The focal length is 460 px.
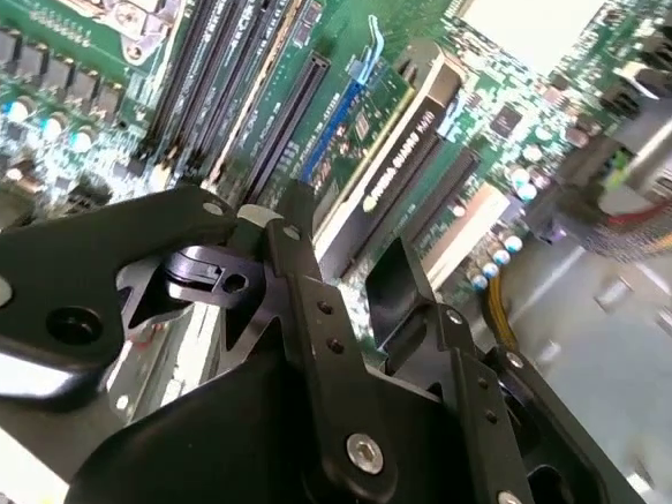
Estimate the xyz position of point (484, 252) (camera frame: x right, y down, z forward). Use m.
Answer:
(0.078, 0.000, 0.239)

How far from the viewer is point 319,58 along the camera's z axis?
0.185 meters

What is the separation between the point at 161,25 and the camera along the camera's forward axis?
0.177 m

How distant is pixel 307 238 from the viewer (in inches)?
4.83

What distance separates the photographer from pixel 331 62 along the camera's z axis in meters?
0.190

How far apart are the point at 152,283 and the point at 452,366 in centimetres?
6.7

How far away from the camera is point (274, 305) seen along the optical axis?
98mm

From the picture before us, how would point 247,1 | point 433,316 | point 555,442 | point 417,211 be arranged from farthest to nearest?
point 417,211 > point 247,1 > point 433,316 > point 555,442

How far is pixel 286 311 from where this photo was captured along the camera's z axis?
90 millimetres

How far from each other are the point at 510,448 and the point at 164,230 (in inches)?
3.06

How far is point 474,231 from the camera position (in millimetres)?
219

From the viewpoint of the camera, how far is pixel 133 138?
20.2 centimetres

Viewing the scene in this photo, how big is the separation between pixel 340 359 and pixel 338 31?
15.1cm

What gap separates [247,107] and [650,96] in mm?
176

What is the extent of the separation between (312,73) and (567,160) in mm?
124

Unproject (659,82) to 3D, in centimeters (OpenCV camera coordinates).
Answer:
(13.6, -7.1, 19.1)

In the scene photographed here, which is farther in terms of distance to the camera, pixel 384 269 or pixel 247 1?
pixel 247 1

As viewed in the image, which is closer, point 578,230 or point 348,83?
point 578,230

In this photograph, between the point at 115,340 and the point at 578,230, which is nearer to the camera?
the point at 115,340

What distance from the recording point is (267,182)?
21.5cm

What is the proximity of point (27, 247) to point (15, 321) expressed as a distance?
0.62 inches

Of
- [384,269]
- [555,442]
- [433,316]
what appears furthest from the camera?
[384,269]

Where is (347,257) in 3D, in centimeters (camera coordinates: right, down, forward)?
(0.6, 0.3, 23.7)
